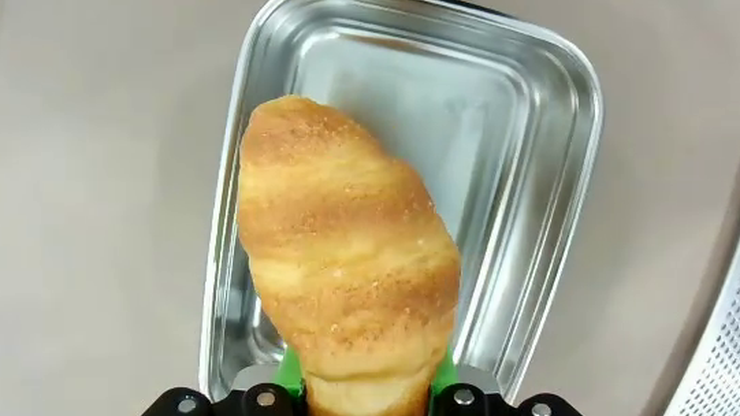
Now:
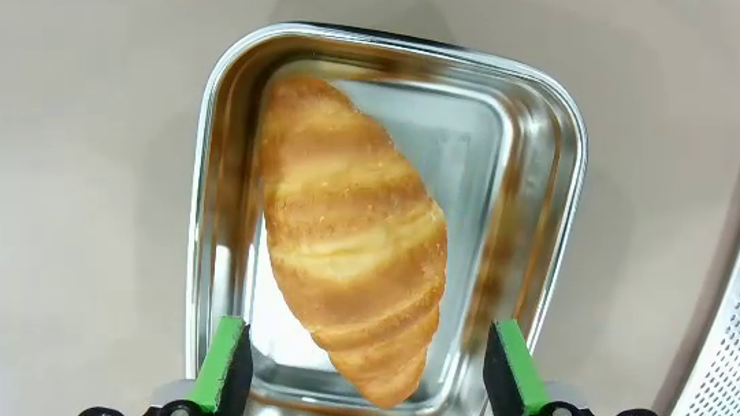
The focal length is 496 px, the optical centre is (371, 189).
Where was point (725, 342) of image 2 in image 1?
[725, 329]
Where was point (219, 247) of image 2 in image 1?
hidden
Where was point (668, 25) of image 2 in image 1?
[676, 13]
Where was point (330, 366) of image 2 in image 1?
hidden
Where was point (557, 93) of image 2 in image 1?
[576, 58]
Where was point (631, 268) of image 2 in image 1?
[637, 246]
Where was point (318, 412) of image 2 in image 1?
hidden
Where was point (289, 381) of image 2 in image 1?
hidden
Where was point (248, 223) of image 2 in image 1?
hidden
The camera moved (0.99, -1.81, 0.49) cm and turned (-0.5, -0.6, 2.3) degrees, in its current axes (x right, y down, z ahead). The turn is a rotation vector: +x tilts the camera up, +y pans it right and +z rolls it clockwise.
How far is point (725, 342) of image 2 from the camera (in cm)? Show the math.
Same point in image 1: (725, 329)
Lens distortion: too large to triangulate
Estimated depth ~ 24.0 cm
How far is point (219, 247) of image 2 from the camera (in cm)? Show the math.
Same point in image 1: hidden, so can't triangulate
Estimated depth ~ 18.3 cm
